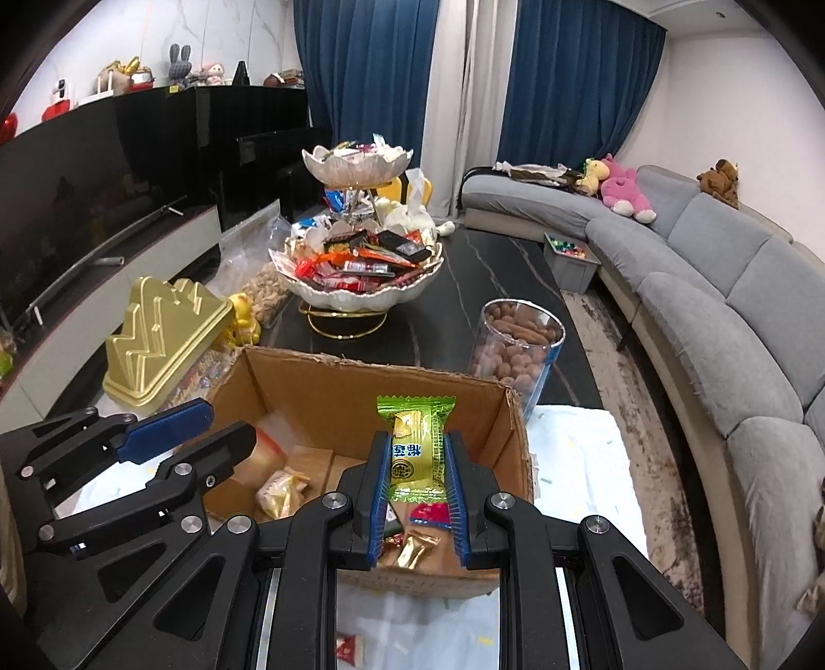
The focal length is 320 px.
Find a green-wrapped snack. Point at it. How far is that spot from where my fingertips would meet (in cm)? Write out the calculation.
Where the fingertips would meet: pixel (420, 441), depth: about 12.9 cm
Green-wrapped snack: pixel (416, 422), depth: about 11.8 cm
Forward = object depth - fingertip depth = 11.8 - 12.9 = -1.1 cm
Right of the fingertips: about -0.1 cm
Down from the fingertips: about -1.1 cm
Straight-line distance = sqrt(forward^2 + right^2 + down^2) = sqrt((-1.1)^2 + (-0.1)^2 + (-1.1)^2) = 1.6 cm
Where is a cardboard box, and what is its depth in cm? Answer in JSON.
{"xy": [322, 399], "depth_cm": 27.6}
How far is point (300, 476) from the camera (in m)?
0.284
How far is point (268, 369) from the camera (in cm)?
26.1
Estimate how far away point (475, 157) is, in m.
2.145
